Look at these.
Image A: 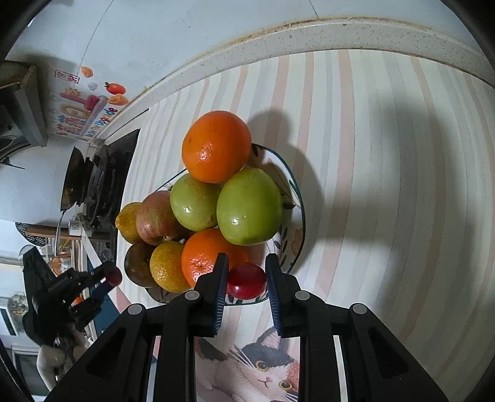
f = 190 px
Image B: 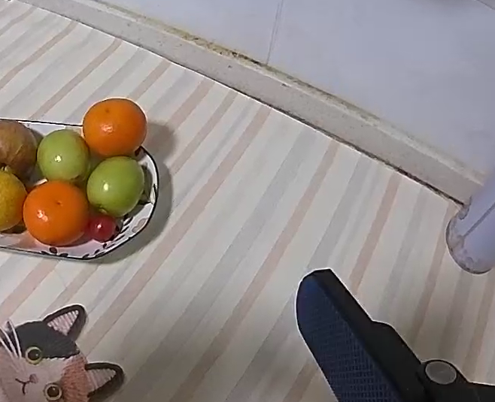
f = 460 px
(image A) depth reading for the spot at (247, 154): 5.9 inches
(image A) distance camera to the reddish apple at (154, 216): 7.5 inches
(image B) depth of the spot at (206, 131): 21.1 inches
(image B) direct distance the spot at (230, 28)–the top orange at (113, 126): 7.8 inches
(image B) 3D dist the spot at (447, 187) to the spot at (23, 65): 22.5 inches
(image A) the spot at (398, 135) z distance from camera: 4.8 inches
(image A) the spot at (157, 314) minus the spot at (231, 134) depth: -2.8 inches
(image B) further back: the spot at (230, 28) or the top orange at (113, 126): the spot at (230, 28)
